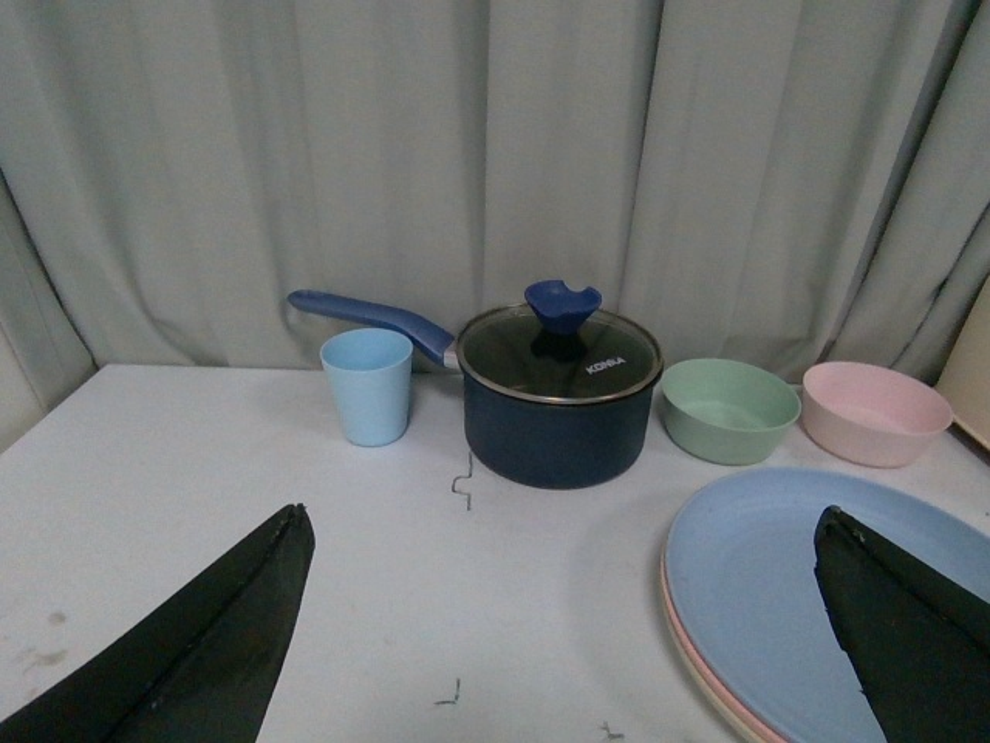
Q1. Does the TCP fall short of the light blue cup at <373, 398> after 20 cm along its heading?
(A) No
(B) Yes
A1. B

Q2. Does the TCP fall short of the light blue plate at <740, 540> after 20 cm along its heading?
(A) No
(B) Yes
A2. B

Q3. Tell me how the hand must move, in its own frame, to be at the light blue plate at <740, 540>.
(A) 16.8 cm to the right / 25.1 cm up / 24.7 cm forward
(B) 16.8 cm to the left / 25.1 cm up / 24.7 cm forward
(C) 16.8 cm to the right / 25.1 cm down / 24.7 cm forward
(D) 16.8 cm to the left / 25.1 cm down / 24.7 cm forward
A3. C

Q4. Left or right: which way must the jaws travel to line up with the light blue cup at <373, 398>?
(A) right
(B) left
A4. B

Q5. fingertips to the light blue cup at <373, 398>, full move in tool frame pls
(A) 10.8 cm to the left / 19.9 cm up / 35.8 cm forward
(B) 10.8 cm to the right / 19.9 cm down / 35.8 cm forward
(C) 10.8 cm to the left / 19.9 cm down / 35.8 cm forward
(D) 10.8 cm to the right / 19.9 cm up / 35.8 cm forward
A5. C

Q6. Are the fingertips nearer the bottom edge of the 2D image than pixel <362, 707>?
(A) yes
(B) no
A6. B

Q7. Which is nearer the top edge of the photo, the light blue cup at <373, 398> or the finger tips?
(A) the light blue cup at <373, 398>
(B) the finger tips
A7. A

